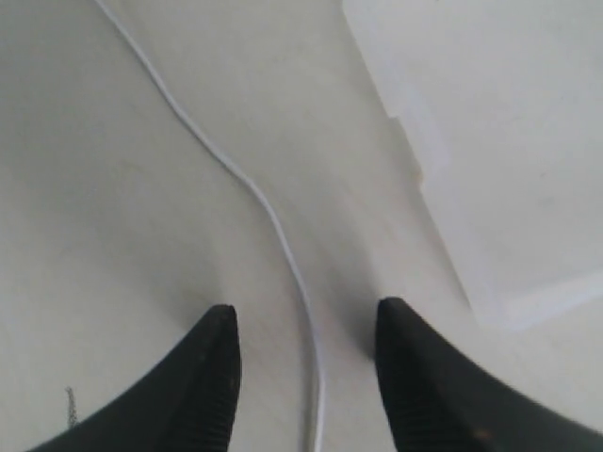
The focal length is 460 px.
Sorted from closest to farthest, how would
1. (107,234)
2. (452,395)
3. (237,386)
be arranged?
(452,395)
(237,386)
(107,234)

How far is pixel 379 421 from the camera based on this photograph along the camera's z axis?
11.9 cm

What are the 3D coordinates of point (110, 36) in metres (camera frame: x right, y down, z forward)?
(-0.062, -0.056, 0.152)

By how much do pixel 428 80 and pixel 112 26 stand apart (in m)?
0.10

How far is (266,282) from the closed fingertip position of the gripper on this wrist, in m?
0.02

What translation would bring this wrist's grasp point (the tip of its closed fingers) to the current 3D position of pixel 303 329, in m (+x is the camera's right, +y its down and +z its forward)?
(-0.001, -0.001, 0.006)

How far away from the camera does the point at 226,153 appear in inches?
5.50

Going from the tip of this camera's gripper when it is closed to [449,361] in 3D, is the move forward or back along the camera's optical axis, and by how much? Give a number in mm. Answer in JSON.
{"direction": "back", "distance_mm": 34}

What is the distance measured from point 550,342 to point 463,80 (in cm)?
7.7

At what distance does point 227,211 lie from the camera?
0.14 m

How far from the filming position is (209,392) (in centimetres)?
9.0

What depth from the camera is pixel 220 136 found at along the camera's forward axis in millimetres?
141

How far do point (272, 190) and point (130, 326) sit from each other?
0.179 ft

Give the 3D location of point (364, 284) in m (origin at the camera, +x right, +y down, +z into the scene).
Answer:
(0.018, 0.021, 0.128)

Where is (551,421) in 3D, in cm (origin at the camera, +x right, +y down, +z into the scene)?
(3.6, 3.0, 6.6)

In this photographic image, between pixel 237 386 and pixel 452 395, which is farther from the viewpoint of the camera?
pixel 237 386

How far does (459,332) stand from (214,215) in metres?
0.07

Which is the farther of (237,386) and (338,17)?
(338,17)

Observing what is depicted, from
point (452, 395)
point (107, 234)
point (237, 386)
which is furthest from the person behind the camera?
point (107, 234)

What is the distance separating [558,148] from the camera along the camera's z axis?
13.3 centimetres

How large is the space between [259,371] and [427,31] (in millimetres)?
112

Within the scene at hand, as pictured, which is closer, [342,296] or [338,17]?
[342,296]

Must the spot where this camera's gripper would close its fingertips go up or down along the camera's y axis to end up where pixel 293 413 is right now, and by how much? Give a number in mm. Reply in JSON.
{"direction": "down", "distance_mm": 20}

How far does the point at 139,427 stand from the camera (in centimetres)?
6.8

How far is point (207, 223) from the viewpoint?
13.5 cm

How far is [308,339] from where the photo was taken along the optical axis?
125 mm
